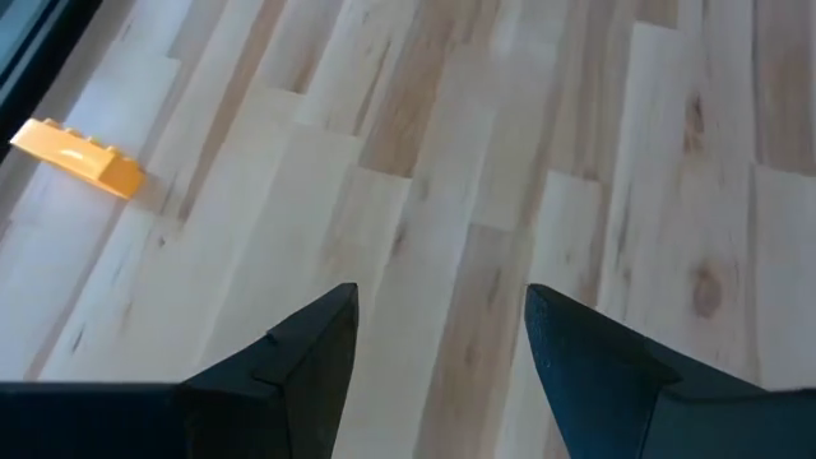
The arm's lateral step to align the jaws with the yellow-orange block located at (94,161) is 20 centimeters left.
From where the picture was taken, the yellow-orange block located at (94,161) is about 25 centimeters away.
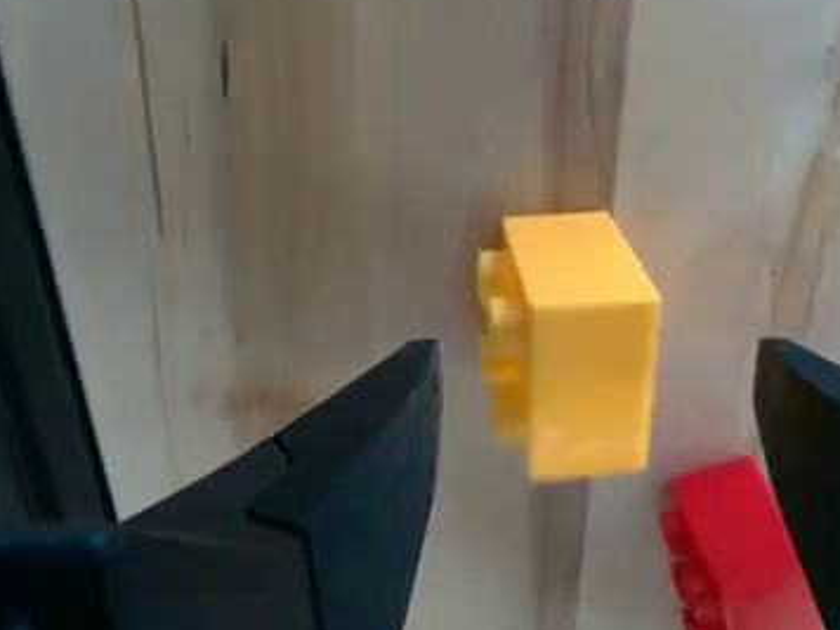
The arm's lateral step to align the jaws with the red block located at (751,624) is 3 centimeters right.
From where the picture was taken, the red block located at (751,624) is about 15 centimeters away.
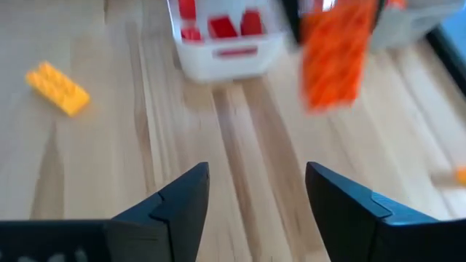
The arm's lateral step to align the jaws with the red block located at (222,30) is 3 centimeters left.
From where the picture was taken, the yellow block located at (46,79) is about 28 centimeters away.
